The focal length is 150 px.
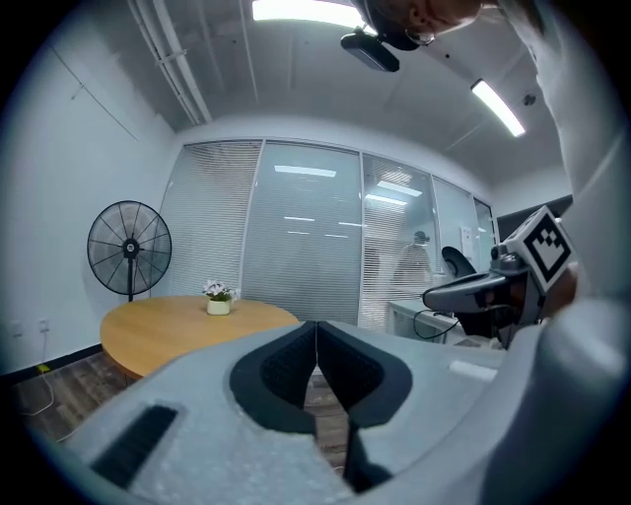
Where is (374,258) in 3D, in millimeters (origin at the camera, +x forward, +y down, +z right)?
(1402, 102, 574)

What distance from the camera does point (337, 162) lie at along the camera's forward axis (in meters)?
1.482

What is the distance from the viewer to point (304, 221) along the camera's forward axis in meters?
1.351

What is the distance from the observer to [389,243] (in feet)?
4.759

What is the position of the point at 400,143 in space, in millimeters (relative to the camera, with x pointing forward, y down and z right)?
(1676, -1488, 1203)

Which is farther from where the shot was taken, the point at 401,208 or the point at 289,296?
the point at 401,208

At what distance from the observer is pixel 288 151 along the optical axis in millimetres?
1419

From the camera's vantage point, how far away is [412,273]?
1.452m

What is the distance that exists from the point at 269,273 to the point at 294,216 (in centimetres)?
56.2

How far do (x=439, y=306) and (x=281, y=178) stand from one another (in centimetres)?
153.0

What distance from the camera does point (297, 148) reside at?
4.718ft

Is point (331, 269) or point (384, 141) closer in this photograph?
point (331, 269)

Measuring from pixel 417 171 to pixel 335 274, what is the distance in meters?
1.797

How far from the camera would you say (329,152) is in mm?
1485

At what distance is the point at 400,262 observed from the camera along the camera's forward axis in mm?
1444

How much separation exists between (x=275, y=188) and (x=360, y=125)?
1.475 meters

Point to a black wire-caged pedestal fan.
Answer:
(129, 249)

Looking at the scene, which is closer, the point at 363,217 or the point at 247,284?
the point at 247,284

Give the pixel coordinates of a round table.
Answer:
(177, 331)
